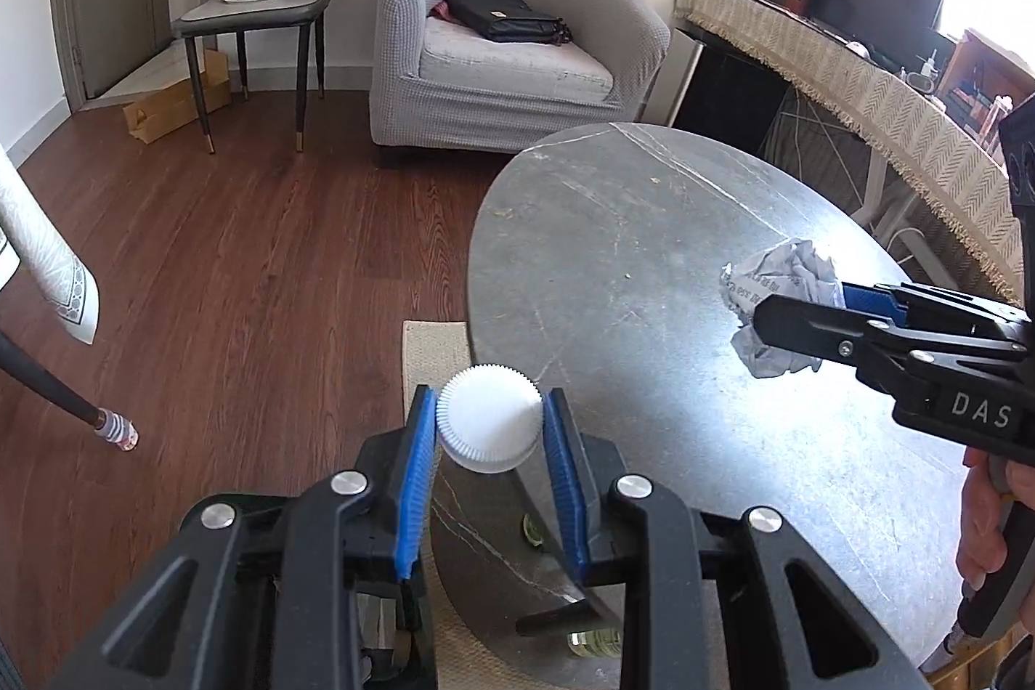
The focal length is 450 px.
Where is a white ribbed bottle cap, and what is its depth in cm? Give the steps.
Location: (490, 407)
Edge pixels: (489, 364), (489, 473)
Apparent span = 473 - 364 = 109 px
Physical span ≈ 3.1 cm
Distance from the camera = focal length × physical span / apparent span = 450 × 3.1 / 109 = 12.8 cm
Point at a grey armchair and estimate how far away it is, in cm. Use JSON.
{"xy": [446, 86], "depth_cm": 94.3}
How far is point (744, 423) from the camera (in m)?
0.177
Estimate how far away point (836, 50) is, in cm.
75.4
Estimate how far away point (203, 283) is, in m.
0.801
